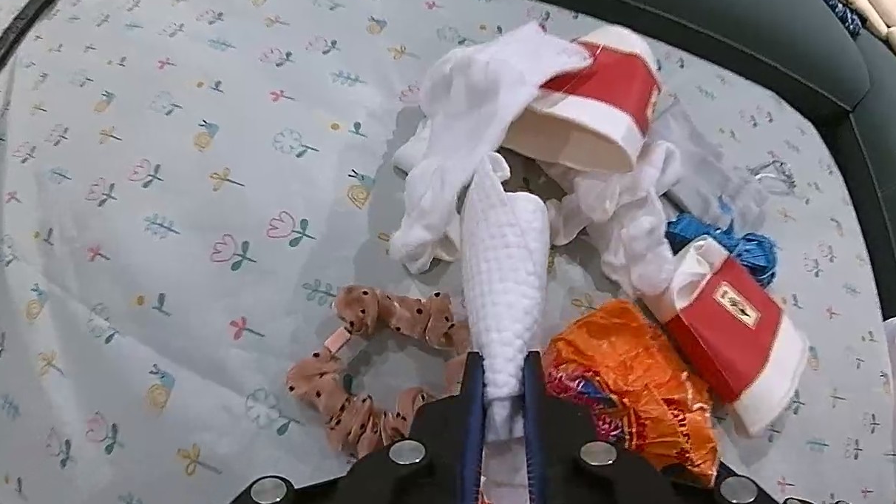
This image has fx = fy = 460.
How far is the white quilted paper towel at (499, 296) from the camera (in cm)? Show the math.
Real span ≈ 2.3 cm
Endpoints: (464, 296), (545, 296)
Span in pixels = 545 − 464 = 81 px
Depth = focal length × real span / span in pixels = 460 × 2.3 / 81 = 13.1 cm
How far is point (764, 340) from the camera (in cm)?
19.9
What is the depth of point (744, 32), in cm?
65.1
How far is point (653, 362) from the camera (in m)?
0.177
